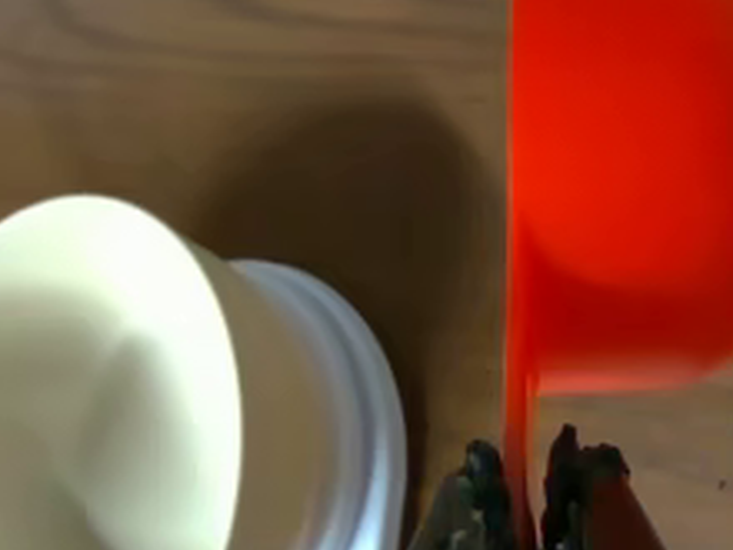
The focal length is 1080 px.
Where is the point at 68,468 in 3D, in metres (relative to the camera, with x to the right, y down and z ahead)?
(-0.109, 0.070, 0.428)

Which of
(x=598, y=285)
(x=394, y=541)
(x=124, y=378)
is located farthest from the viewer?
(x=124, y=378)

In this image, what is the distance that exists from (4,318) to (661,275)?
352 millimetres

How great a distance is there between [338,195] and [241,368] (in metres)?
0.14

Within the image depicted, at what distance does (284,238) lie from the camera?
446 millimetres

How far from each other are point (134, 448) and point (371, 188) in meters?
0.13

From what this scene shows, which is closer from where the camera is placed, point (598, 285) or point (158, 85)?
point (598, 285)

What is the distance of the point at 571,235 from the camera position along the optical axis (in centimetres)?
9.0

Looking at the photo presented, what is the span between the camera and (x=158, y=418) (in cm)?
41.0

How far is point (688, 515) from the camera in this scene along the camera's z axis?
33.2 cm

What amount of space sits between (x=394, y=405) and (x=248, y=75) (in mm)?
171

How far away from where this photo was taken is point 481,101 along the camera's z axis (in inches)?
15.89

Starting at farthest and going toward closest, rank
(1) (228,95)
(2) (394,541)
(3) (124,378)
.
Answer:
(1) (228,95), (3) (124,378), (2) (394,541)

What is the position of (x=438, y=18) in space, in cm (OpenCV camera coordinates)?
(2.9, -10.2, 42.3)

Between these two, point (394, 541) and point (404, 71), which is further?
point (404, 71)

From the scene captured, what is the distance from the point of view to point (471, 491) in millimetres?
93

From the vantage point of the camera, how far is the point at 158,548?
403 mm

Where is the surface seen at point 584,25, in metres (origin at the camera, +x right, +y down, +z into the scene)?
(0.019, -0.022, 0.090)

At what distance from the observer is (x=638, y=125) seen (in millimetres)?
89

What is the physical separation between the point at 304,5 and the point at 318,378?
0.595 ft

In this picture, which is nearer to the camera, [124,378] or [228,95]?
[124,378]

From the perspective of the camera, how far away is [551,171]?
0.292 ft

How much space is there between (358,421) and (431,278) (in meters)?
0.06
